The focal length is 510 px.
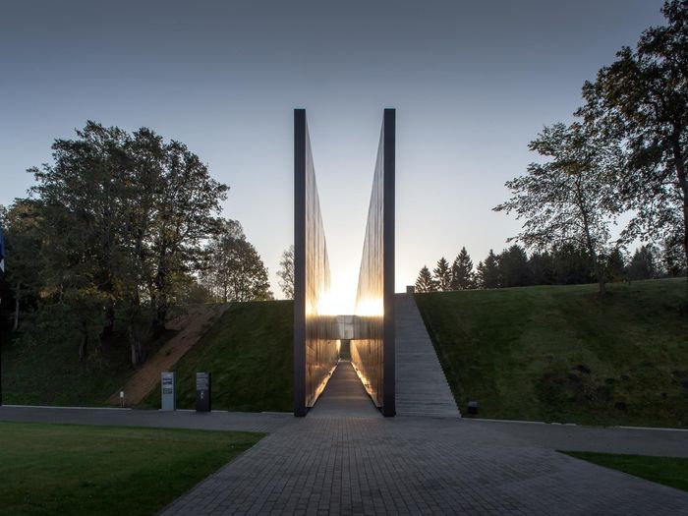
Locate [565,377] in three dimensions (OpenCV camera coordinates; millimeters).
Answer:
(10103, 5466, 23203)

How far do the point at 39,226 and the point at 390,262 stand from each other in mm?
21505

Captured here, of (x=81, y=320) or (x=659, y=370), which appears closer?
(x=659, y=370)

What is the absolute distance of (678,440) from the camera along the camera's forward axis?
52.1 ft

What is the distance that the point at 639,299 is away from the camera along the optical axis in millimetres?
32000

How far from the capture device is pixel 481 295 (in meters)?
39.0

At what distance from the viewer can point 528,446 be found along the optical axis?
519 inches

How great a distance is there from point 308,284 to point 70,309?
15691mm

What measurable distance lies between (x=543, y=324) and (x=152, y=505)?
2711cm

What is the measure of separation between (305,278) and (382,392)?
565cm

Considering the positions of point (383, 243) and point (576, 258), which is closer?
point (383, 243)

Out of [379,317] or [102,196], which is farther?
[102,196]

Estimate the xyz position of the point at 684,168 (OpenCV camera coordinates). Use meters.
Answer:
(15.68, -4.12, 23.44)

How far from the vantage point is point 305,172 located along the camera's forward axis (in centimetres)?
2070

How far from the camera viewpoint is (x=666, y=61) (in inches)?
905

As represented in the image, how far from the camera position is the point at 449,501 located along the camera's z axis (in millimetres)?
7410

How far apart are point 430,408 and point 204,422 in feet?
30.7

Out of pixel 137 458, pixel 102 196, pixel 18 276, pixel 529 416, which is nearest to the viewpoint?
pixel 137 458

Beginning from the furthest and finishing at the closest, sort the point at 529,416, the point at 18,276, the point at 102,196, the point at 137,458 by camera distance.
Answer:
the point at 18,276 > the point at 102,196 > the point at 529,416 > the point at 137,458

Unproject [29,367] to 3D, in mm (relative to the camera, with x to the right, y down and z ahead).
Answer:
(-21130, 7341, 34250)

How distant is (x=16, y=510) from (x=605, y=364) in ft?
79.8

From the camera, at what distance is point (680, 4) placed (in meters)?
20.7

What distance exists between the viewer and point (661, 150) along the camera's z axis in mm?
22484
